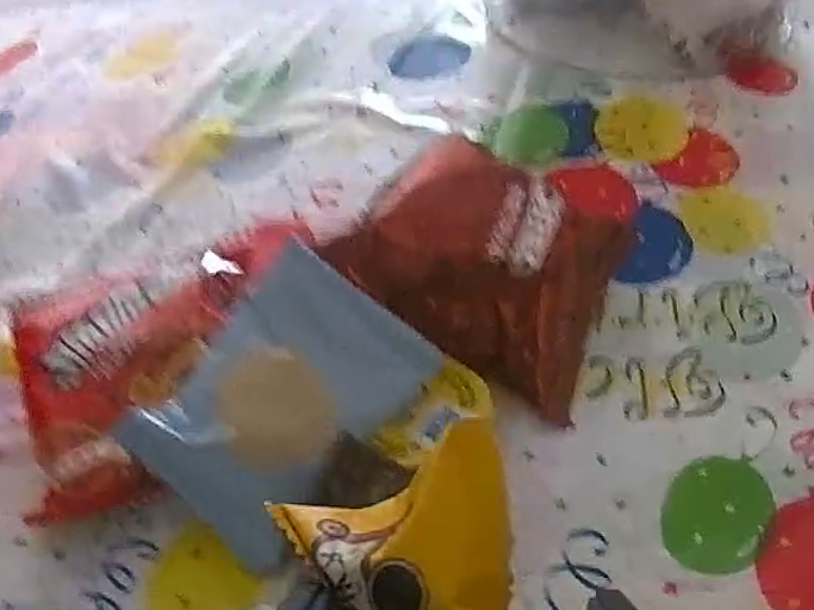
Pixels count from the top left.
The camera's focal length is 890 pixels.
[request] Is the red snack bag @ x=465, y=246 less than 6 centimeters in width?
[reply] no
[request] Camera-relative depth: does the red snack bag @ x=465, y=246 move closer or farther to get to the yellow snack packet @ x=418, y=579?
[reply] closer
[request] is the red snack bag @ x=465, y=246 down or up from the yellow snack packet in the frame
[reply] up
